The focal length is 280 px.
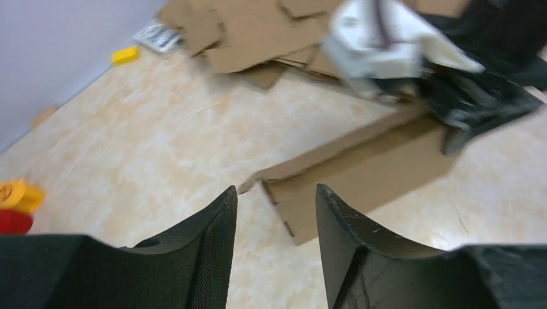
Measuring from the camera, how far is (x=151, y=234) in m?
0.37

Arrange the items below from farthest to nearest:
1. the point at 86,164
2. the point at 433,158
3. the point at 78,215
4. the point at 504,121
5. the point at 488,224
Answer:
the point at 86,164, the point at 78,215, the point at 488,224, the point at 433,158, the point at 504,121

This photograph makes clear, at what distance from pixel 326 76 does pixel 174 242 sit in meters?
0.38

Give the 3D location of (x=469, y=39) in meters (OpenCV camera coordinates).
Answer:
(0.116, -0.070, 0.167)

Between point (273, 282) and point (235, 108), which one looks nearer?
point (273, 282)

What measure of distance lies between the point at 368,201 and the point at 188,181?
0.24m

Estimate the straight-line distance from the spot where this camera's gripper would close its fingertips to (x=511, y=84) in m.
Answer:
0.15

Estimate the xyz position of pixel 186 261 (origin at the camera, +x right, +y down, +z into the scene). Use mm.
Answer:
(-20, 23, 60)

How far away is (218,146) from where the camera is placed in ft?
1.35

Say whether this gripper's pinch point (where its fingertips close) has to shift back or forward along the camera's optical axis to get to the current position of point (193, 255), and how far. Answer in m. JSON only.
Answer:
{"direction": "back", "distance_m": 0.084}

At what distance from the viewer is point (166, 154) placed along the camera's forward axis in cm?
42.1

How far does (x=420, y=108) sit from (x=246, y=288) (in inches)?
10.23

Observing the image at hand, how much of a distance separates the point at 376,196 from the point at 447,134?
96 millimetres

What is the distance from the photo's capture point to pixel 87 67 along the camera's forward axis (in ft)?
1.75

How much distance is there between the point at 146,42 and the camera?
0.52 metres

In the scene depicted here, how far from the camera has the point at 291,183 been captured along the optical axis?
221mm

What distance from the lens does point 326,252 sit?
10.7cm

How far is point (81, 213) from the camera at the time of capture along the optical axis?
0.40 m

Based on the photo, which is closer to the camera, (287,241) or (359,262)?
(359,262)

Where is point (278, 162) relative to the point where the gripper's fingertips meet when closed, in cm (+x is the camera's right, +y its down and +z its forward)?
(0.1, -0.8, 23.2)

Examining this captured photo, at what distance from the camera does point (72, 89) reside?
1.740 feet

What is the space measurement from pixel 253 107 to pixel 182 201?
0.566 ft

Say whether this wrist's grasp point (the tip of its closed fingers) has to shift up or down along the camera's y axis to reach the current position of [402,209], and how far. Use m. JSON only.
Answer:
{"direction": "down", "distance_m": 0.045}

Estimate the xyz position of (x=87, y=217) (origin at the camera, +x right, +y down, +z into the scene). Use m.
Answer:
(-0.274, 0.090, 0.397)

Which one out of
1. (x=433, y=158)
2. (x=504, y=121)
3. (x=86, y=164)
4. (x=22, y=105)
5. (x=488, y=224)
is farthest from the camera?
(x=22, y=105)

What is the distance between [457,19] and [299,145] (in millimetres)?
238
